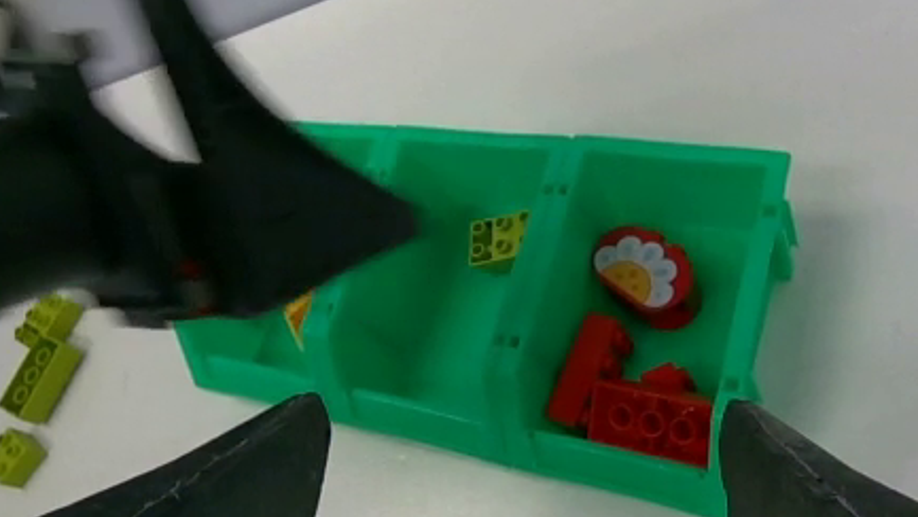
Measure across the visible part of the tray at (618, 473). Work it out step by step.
Actual size ≈ 18.0 cm
Edges: (446, 447), (527, 133)
Size in pixels = √((527 - 446)² + (447 - 133)²) = 324 px
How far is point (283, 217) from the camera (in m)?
0.272
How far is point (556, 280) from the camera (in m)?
0.441
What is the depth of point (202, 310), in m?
0.257
